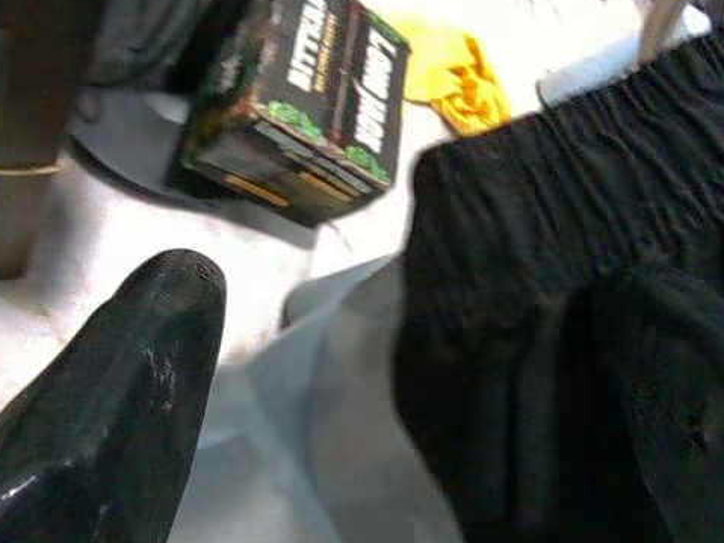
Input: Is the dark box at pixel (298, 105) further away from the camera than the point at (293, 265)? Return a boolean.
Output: false
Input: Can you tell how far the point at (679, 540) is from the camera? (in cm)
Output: around 7.5 centimeters
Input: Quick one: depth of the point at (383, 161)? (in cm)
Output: around 71.6 centimeters
